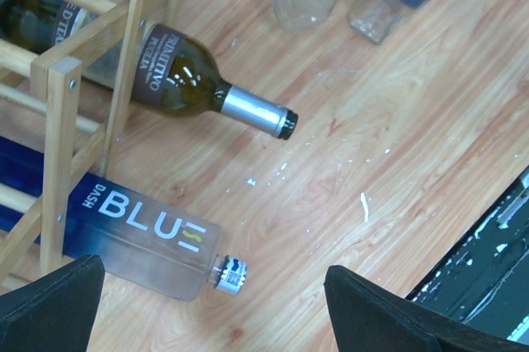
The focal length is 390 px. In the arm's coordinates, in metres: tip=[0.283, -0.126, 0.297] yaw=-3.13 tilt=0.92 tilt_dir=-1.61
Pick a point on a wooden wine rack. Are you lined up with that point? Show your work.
Wooden wine rack: at (5, 64)
Where the gripper would land if lowered straight down: (201, 249)
Offset right in the picture ≈ -0.104 m
Offset up in the picture ≈ 0.096 m
Picture right, in the arm's axes = (cos(yaw), sin(yaw)) = (cos(-3.13), sin(-3.13)) = (-1.000, -0.012)
Picture up, in the arm's axes = (-sin(yaw), cos(yaw)) = (0.012, -1.000)
Move = offset right · picture right + offset up · picture up = -0.104 · (-1.000, -0.012) + 0.096 · (0.012, -1.000) = (0.105, -0.095) m
Goal = tip + move = (0.283, -0.126) + (0.105, -0.095) = (0.388, -0.221) m
Distance to move = √(0.105² + (-0.095)²) = 0.142 m
Lined up (within 0.02 m)? 0.142 ≥ 0.02, so no
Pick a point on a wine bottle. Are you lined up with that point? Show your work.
Wine bottle: at (182, 88)
Where the gripper would land if lowered straight down: (201, 249)
Offset right in the picture ≈ -0.018 m
Offset up in the picture ≈ 0.137 m
Picture right, in the arm's axes = (cos(yaw), sin(yaw)) = (cos(-3.13), sin(-3.13)) = (-1.000, -0.012)
Picture up, in the arm's axes = (-sin(yaw), cos(yaw)) = (0.012, -1.000)
Move = offset right · picture right + offset up · picture up = -0.018 · (-1.000, -0.012) + 0.137 · (0.012, -1.000) = (0.020, -0.137) m
Goal = tip + move = (0.283, -0.126) + (0.020, -0.137) = (0.303, -0.263) m
Distance to move = √(0.020² + (-0.137)²) = 0.138 m
Lined up (within 0.02 m)? 0.138 ≥ 0.02, so no
